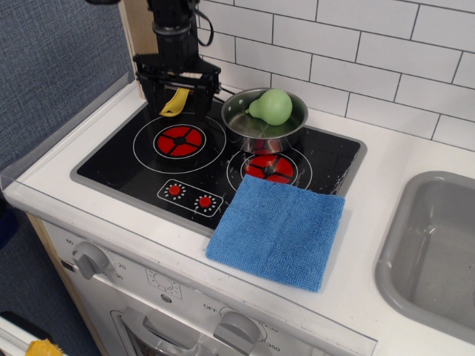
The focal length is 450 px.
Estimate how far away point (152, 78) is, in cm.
50.7
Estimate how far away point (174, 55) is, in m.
0.475
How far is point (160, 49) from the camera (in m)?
0.474
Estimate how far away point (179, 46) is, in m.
0.465
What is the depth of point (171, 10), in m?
0.441
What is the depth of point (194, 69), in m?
0.484
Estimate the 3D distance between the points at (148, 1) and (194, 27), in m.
0.061
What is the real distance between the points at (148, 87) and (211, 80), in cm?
7.3
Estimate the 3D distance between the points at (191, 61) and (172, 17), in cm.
6.0
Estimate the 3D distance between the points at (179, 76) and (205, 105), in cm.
4.5
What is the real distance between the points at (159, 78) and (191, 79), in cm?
3.8
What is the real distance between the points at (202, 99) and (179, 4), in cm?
10.4
